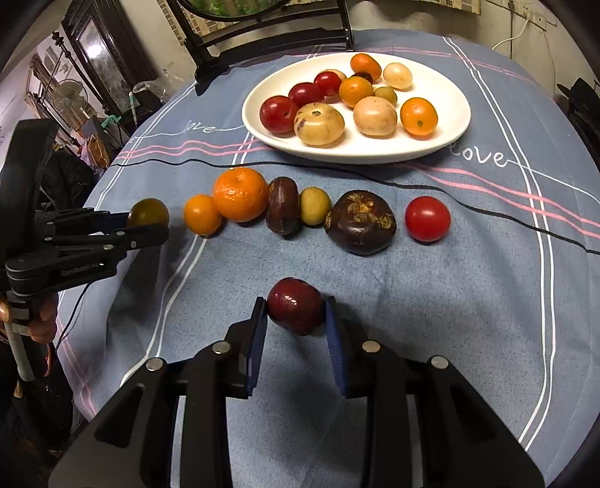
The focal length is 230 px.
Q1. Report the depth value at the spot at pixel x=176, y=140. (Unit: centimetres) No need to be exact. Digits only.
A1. 30

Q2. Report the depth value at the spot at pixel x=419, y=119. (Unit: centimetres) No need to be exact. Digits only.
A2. 16

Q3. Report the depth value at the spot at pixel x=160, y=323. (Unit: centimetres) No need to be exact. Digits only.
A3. 17

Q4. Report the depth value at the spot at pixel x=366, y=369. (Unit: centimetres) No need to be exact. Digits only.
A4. 7

